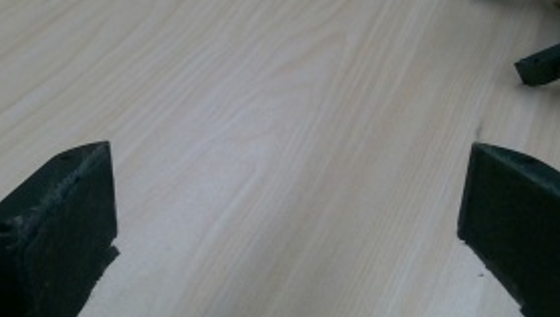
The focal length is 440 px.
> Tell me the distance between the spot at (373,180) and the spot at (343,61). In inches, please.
approx. 3.5 inches
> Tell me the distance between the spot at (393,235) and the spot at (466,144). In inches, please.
approx. 3.1 inches
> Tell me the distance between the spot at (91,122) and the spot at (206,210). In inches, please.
approx. 3.4 inches
